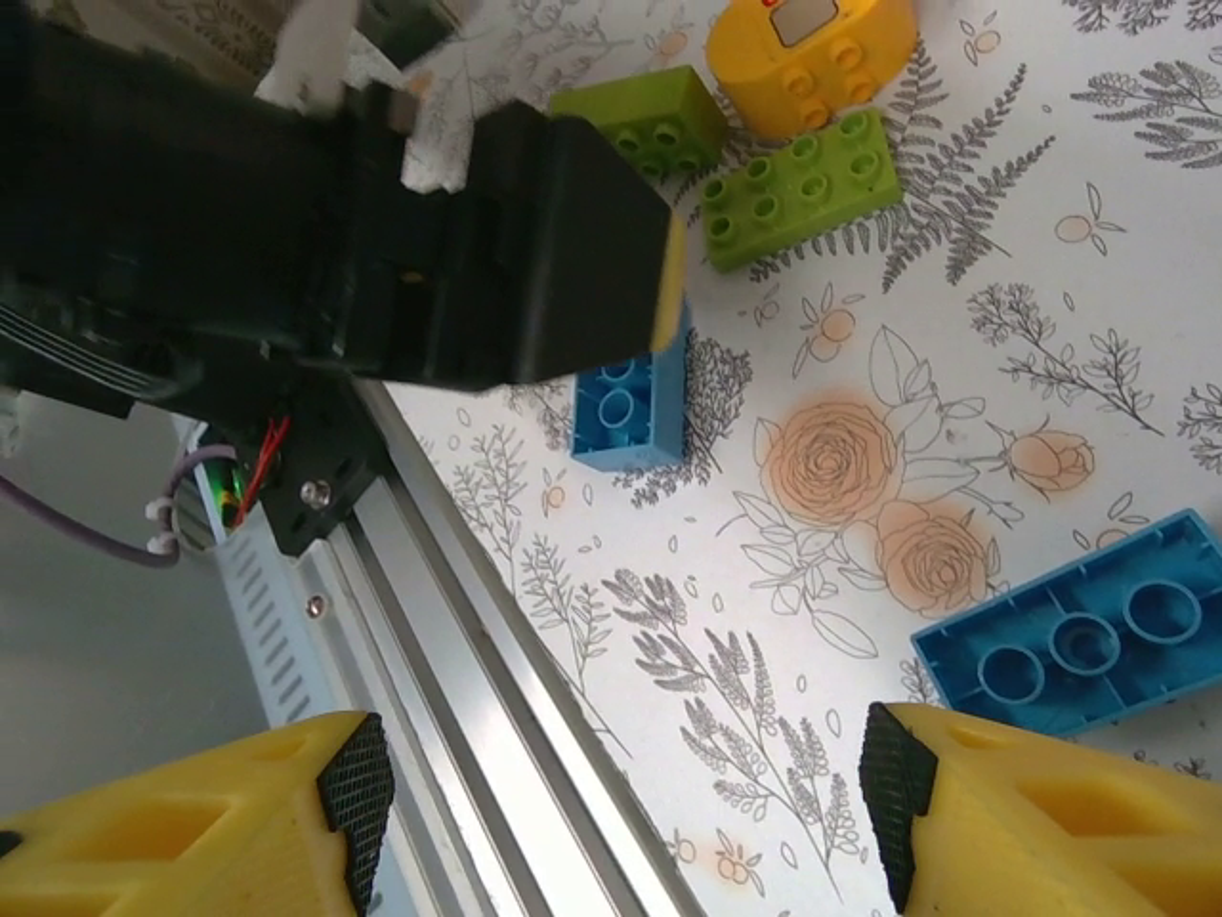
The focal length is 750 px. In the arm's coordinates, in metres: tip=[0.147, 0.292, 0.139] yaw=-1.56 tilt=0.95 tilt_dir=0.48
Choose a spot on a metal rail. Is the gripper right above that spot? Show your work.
Metal rail: at (478, 650)
Going straight down, the gripper lands at: (884, 741)
Gap right in the picture ≈ -0.142 m
Gap up in the picture ≈ 0.035 m
Picture right, in the arm's axes = (cos(yaw), sin(yaw)) = (cos(-1.56), sin(-1.56)) = (0.011, -1.000)
Picture up, in the arm's axes = (-sin(yaw), cos(yaw)) = (1.000, 0.011)
Move = gap right × picture right + gap up × picture up = -0.142 × (0.011, -1.000) + 0.035 × (1.000, 0.011) = (0.033, 0.142) m
Target = tip + move = (0.147, 0.292) + (0.033, 0.142) = (0.180, 0.434) m
Length of the move = √(0.033² + 0.142²) = 0.146 m
Lined up (within 0.02 m)? 0.146 ≥ 0.02, so no
